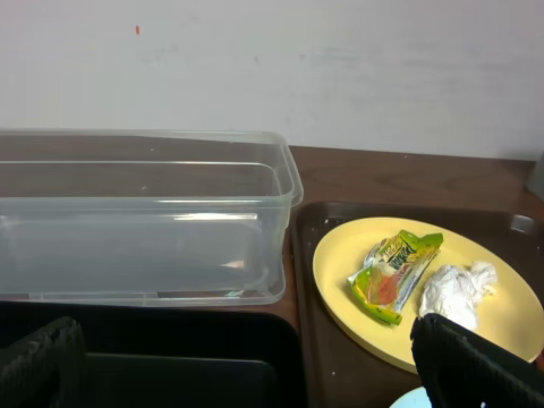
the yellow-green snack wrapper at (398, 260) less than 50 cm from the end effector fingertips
yep
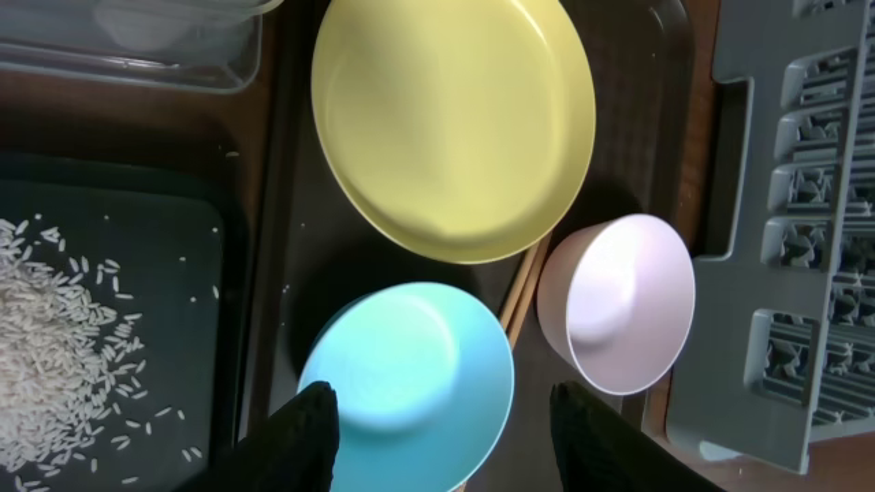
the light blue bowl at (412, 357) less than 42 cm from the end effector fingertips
yep
